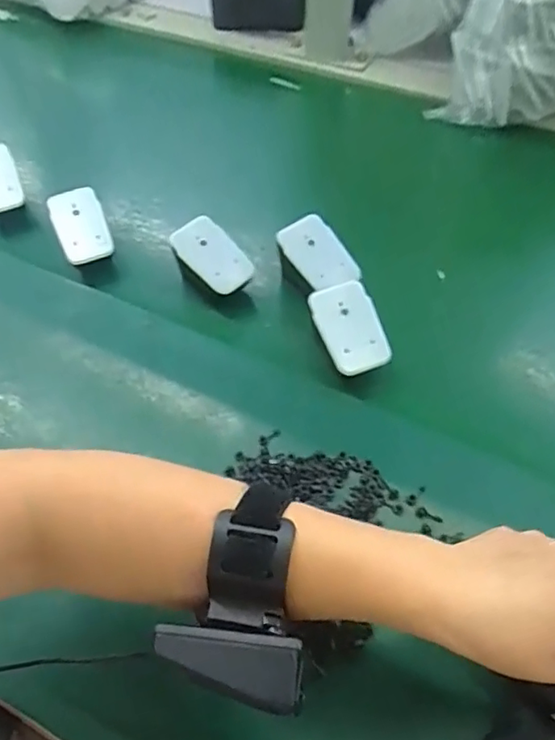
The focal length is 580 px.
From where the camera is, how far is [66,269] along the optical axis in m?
0.521

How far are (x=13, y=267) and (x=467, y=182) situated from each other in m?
0.467

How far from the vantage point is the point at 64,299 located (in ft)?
1.698

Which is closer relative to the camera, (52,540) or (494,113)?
(52,540)

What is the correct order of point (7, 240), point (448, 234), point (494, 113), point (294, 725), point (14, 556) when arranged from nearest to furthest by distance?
point (14, 556), point (294, 725), point (7, 240), point (494, 113), point (448, 234)

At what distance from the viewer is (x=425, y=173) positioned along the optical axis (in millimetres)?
691

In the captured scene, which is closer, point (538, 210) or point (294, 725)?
point (294, 725)

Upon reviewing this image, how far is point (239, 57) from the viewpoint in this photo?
74.6 centimetres

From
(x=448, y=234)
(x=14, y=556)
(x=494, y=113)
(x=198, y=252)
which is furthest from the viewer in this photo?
(x=448, y=234)

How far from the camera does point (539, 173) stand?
2.110 ft

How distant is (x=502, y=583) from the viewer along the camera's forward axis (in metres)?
0.239

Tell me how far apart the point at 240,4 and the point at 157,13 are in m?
0.139

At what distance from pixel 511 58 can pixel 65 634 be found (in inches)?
23.11

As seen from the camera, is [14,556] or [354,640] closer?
[14,556]

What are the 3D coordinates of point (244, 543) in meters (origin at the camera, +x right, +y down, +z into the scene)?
(-0.015, 0.077, 0.240)

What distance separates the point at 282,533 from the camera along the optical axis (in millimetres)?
243

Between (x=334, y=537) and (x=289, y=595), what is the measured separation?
3.3 centimetres

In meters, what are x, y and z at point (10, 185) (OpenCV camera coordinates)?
(-0.247, -0.160, 0.558)

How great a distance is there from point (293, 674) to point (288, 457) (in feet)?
0.610

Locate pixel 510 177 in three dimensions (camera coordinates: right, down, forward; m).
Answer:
(0.231, -0.182, 0.654)

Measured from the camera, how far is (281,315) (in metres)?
0.497

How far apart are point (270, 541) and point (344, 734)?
0.506ft

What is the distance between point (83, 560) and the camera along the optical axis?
0.247m
